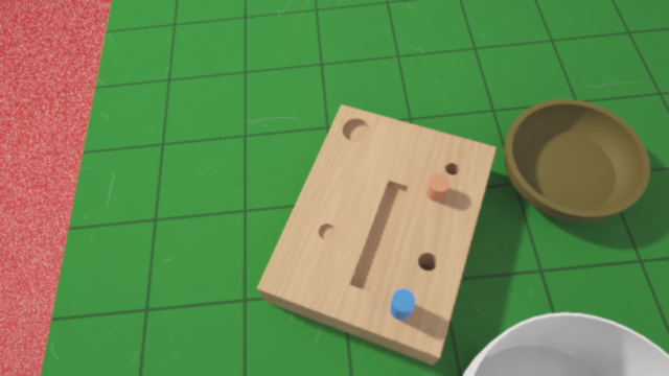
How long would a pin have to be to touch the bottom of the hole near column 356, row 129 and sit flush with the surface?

Around 5 millimeters.

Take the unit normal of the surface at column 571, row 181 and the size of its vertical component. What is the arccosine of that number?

Around 0 degrees.

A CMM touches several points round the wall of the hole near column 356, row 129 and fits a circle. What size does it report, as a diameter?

Around 17 millimeters.

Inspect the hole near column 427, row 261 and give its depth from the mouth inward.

Around 20 millimeters.

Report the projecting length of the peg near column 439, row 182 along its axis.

Around 13 millimeters.

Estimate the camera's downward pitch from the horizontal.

Around 62 degrees.

